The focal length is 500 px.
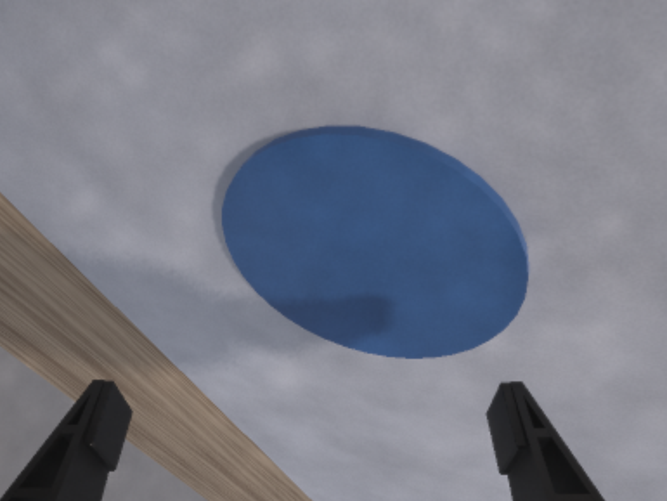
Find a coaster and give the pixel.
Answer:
(376, 241)

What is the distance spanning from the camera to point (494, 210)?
4.82 inches

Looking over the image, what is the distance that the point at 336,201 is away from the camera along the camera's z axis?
13.6 centimetres

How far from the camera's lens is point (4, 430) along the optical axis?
0.511 metres

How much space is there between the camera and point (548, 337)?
0.155 m

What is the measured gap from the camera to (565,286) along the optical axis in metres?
0.138

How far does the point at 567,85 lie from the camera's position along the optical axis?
0.331 ft

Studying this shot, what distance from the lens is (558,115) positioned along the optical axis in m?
0.106
